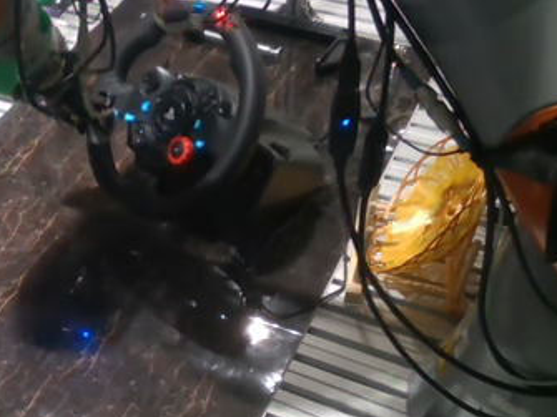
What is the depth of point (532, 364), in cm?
65.4
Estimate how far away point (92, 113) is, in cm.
95.3
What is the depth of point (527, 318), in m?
0.66
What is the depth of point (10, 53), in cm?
76.6
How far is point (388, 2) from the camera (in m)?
0.51
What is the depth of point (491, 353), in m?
0.68
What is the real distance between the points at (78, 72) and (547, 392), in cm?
59.7
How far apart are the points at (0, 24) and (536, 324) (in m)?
0.56
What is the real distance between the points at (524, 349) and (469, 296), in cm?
7.7
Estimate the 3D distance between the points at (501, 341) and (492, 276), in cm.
6.1
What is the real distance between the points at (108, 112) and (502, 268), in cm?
47.7
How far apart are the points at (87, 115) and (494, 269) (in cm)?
51.8
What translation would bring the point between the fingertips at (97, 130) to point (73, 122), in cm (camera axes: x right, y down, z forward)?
-2.8, -0.6, -2.4
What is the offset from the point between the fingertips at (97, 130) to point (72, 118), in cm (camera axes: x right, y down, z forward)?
-3.0, -1.0, -2.8
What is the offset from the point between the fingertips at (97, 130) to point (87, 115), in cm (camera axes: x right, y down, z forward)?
-0.5, -0.4, -7.1
